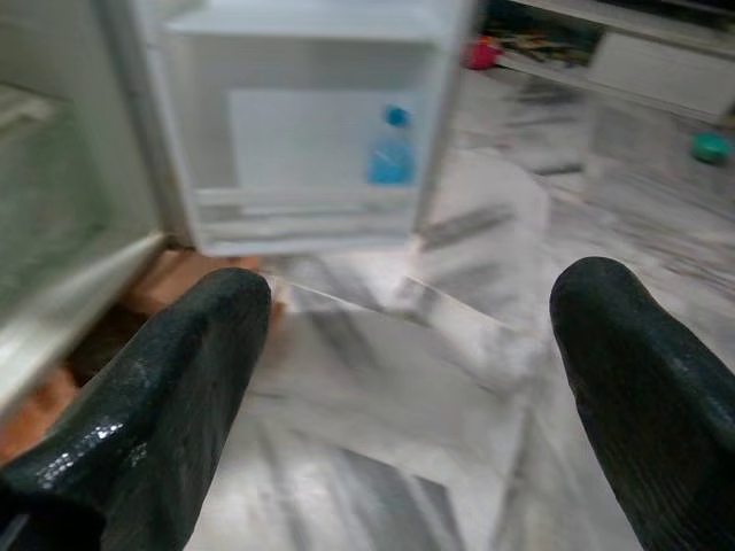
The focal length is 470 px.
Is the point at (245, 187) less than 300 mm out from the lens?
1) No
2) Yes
1
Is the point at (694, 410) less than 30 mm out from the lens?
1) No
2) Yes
1
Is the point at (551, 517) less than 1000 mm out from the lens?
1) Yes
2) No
1
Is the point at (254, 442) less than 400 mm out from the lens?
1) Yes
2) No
2
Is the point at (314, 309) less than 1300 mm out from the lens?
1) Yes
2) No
1
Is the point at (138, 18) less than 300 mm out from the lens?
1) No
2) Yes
1
